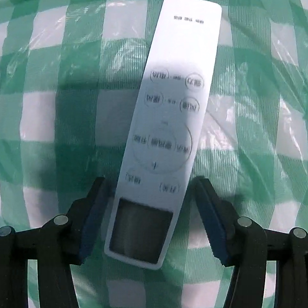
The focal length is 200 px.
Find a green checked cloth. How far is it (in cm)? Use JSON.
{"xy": [303, 117], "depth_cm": 9.2}
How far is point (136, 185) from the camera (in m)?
0.102
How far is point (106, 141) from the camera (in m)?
0.109
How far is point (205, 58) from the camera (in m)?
0.095
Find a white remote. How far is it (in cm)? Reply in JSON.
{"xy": [167, 130], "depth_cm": 10.0}
